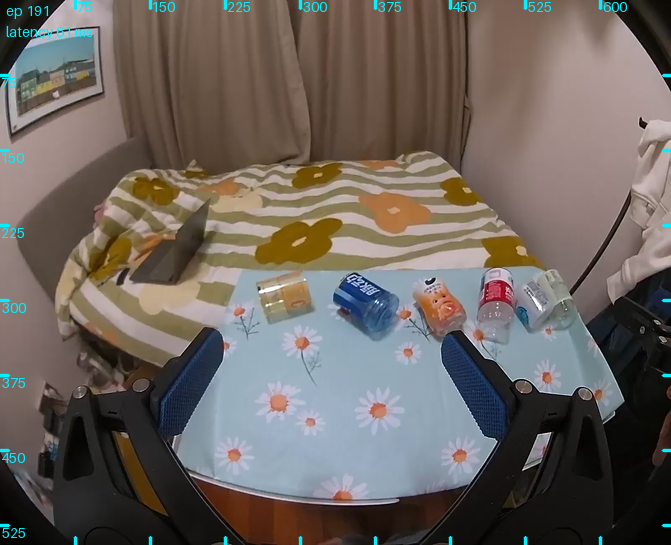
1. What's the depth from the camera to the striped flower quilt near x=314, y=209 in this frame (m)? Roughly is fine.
Roughly 1.02 m
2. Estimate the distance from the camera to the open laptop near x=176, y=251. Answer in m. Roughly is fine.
Roughly 0.70 m
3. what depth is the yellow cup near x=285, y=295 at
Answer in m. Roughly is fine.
Roughly 0.40 m
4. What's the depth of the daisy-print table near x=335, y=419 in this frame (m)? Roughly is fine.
Roughly 0.29 m
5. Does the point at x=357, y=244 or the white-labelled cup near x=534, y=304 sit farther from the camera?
The point at x=357, y=244
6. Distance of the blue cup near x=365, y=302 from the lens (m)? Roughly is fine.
Roughly 0.37 m
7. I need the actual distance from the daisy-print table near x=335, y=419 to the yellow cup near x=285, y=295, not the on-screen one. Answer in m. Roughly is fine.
Roughly 0.20 m
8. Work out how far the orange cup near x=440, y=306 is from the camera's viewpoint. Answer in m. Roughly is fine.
Roughly 0.36 m
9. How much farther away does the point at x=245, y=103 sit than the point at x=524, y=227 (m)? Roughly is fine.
Roughly 0.33 m
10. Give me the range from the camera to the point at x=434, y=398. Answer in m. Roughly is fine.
Roughly 0.30 m
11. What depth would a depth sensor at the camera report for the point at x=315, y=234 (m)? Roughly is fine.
Roughly 0.88 m
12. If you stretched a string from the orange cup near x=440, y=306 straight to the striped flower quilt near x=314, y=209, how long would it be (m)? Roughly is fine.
Roughly 0.75 m
